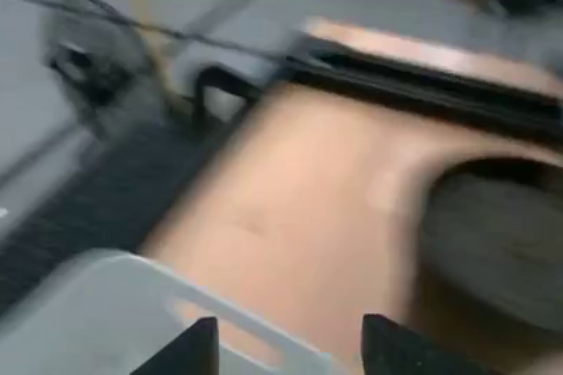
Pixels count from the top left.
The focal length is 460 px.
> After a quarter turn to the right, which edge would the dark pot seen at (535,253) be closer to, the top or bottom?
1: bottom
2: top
1
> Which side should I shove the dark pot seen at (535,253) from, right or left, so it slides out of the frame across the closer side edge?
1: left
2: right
1
